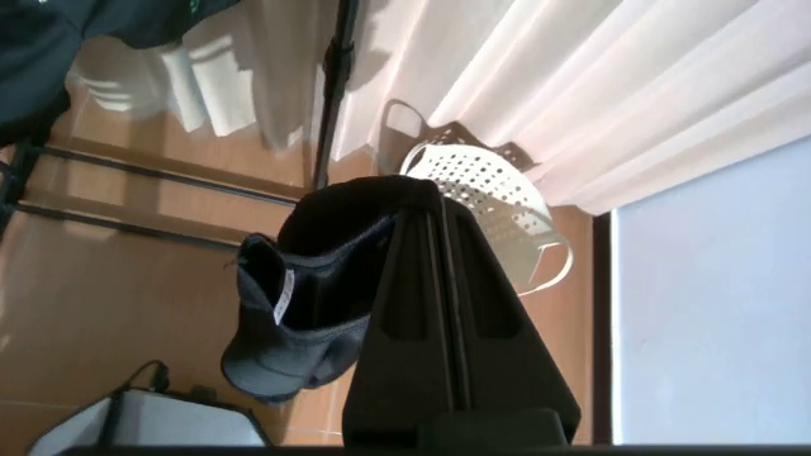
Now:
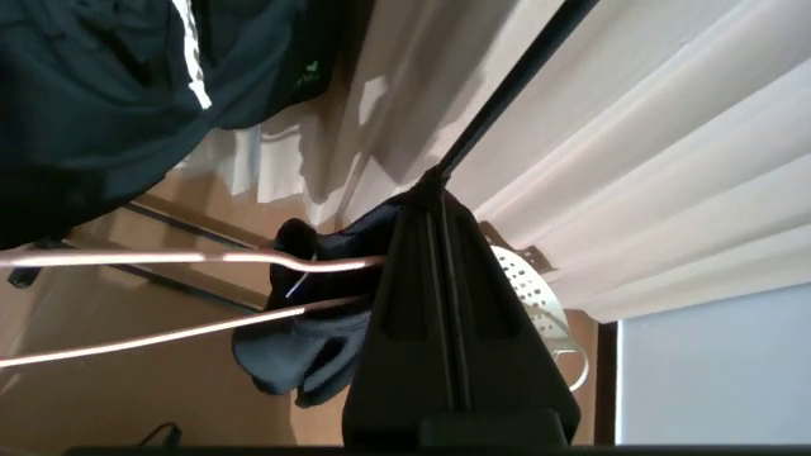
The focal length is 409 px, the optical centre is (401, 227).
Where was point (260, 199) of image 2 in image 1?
[218, 132]
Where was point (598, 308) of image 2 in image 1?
[590, 200]
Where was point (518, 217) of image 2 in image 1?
[488, 109]
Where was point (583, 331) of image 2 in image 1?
[576, 226]
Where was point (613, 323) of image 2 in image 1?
[607, 213]
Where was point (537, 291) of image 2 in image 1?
[518, 188]
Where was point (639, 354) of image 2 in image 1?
[633, 240]
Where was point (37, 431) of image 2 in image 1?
[39, 384]
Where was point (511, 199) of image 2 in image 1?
[475, 89]
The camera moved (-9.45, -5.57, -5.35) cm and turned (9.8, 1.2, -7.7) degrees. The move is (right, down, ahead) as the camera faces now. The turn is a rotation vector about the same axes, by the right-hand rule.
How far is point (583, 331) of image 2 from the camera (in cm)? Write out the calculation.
In image 1: (576, 226)
Lens distortion: small
Corrected for the turn = (576, 226) rotated by (-9.8, -1.2, 7.7) degrees = (563, 319)
Disparity in x = 563 - 583 = -20 px
Pixels from centre = 563 - 401 = 162 px
Depth = (focal length * move right - pixels from centre * move ahead) / disparity = (409 * (-9.45) - 162 * (-5.35)) / (-20) = (-3865.05 - (-866.7)) / (-20) = -2998.35 / (-20) = 149.9 cm
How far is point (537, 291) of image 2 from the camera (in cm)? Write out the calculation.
In image 1: (518, 188)
Lens distortion: small
Corrected for the turn = (518, 188) rotated by (-9.8, -1.2, 7.7) degrees = (508, 273)
Disparity in x = 508 - 537 = -29 px
Pixels from centre = 508 - 401 = 107 px
Depth = (focal length * move right - pixels from centre * move ahead) / disparity = (409 * (-9.45) - 107 * (-5.35)) / (-29) = (-3865.05 - (-572.45)) / (-29) = -3292.6 / (-29) = 113.5 cm
